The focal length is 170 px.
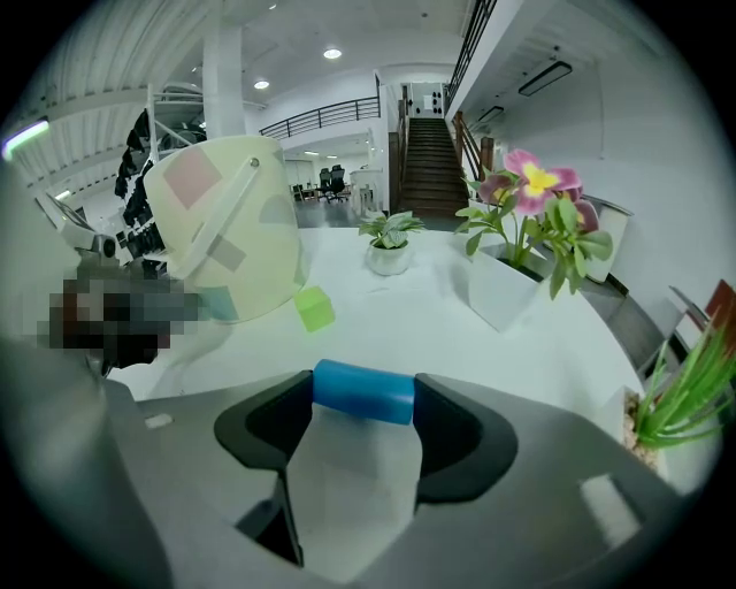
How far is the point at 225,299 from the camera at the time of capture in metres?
0.16

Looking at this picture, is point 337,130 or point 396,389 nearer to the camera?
point 396,389

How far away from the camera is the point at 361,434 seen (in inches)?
3.60

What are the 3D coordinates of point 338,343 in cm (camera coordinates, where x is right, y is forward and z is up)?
(-2.4, 15.2, -4.8)

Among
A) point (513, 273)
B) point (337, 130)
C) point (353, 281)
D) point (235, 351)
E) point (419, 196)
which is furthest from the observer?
point (337, 130)

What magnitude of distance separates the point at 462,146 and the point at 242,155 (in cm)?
439.3

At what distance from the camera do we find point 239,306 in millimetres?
169

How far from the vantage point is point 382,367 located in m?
0.13

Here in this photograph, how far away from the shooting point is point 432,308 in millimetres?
179

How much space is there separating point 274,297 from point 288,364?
88 millimetres

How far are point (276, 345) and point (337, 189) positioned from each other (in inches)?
205.60

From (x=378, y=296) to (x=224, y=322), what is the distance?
0.625ft

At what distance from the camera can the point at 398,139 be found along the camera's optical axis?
6.692 ft

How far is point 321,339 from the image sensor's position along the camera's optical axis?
156mm

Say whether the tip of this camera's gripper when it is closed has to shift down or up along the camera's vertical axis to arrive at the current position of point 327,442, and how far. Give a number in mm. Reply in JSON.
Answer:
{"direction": "down", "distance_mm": 43}

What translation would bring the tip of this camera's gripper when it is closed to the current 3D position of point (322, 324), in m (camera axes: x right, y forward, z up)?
(-0.035, 0.061, 0.018)

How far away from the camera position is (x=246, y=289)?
166 millimetres

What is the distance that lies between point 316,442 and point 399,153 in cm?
310.5

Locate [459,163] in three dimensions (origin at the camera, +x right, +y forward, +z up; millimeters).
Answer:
(1842, 2730, 2468)

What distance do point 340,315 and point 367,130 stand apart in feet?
19.09

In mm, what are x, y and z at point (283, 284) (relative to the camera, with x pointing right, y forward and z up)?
(-98, 198, 6)

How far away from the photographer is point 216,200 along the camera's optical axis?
11.3 cm

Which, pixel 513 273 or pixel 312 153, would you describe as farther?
pixel 312 153

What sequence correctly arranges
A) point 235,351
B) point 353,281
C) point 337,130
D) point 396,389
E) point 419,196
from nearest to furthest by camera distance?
point 396,389 → point 235,351 → point 353,281 → point 419,196 → point 337,130

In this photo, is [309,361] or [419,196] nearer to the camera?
[309,361]

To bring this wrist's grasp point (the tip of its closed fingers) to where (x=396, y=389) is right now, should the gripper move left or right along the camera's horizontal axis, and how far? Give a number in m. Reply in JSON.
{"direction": "right", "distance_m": 0.023}

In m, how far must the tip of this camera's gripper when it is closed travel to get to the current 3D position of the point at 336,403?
0.02
